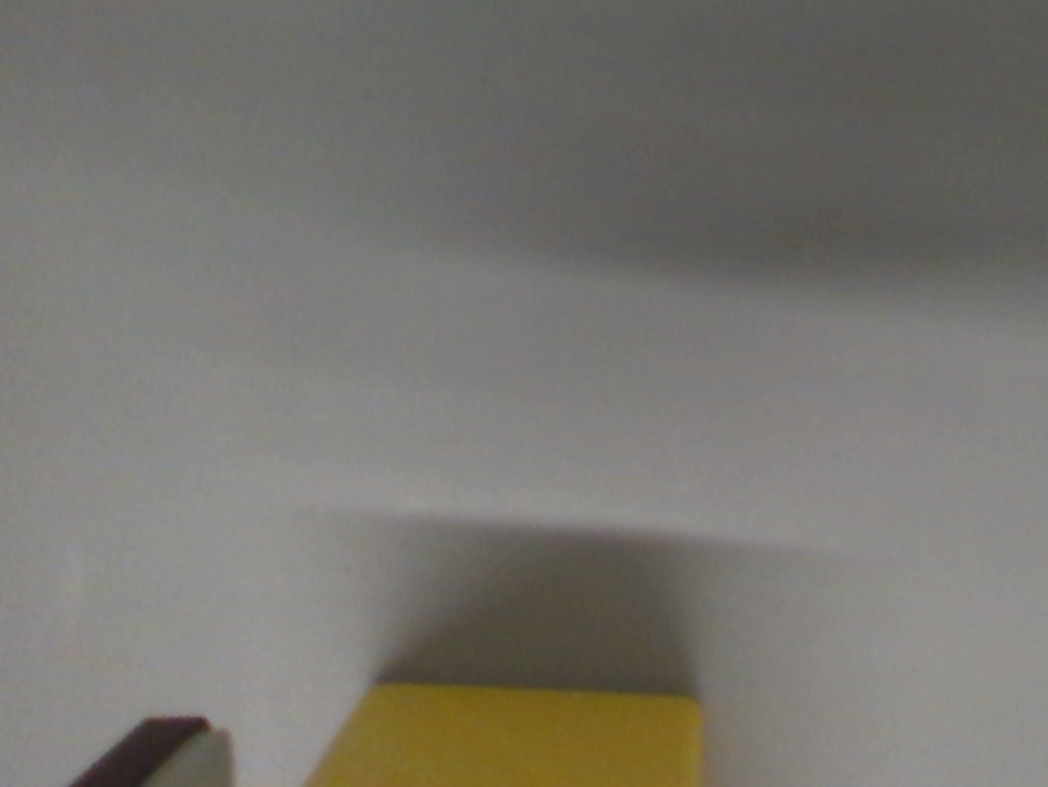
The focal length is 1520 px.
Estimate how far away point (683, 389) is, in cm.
19.7
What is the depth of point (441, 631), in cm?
19.9
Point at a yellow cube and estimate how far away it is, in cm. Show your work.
Pixel: (411, 735)
Edges: (337, 735), (700, 735)
Apparent size = 700 − 337 = 363 px
Real size ≈ 4.4 cm
Depth = focal length × real size ÷ apparent size = 1520 × 4.4 ÷ 363 = 18.4 cm
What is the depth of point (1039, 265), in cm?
19.7
